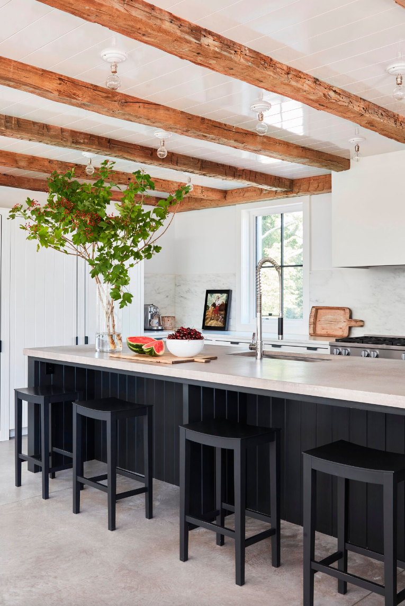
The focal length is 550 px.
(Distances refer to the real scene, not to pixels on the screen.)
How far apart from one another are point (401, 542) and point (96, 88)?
121 inches

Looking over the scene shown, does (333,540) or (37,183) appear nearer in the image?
(333,540)

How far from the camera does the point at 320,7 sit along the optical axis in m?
2.56

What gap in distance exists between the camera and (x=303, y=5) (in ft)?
8.32

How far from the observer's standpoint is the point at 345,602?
232cm

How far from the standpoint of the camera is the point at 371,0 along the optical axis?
2506 millimetres

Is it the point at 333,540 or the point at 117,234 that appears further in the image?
the point at 117,234

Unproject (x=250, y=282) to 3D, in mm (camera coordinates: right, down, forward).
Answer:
(601, -261, 6895)

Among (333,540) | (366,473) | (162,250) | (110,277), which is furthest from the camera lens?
(162,250)

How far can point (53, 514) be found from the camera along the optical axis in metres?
3.31

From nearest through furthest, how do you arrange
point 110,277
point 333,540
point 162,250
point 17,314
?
point 333,540 < point 110,277 < point 17,314 < point 162,250

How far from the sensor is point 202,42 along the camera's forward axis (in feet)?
8.86

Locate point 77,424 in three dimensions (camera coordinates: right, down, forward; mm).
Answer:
(-748, 724, 3309)

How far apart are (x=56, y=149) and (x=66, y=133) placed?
2.13ft

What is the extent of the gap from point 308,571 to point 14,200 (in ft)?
16.5

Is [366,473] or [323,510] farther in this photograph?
[323,510]

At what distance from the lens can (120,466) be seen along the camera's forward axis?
4.14 meters

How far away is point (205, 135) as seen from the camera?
4.12m

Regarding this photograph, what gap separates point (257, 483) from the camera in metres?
3.21

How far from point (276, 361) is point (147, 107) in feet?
6.34

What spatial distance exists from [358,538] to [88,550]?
136 cm

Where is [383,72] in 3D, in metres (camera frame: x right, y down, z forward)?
(1.07, -1.36, 3.27)

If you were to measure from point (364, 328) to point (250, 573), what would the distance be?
11.7 feet
